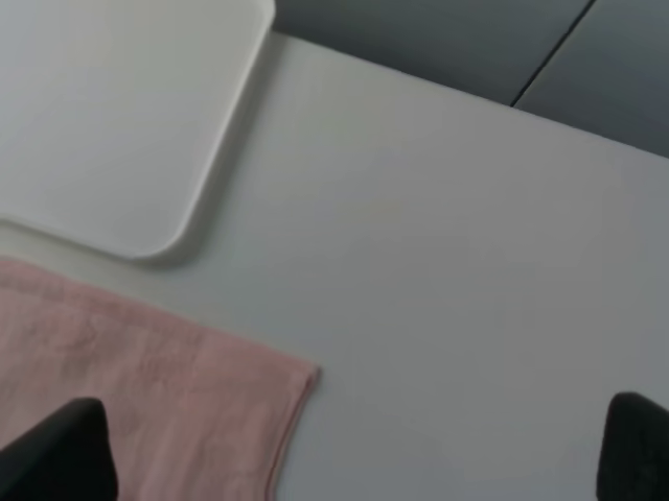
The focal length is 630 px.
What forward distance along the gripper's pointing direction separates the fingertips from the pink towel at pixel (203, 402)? 10.3 in along the approach axis.
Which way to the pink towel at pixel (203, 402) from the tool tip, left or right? Should be left.
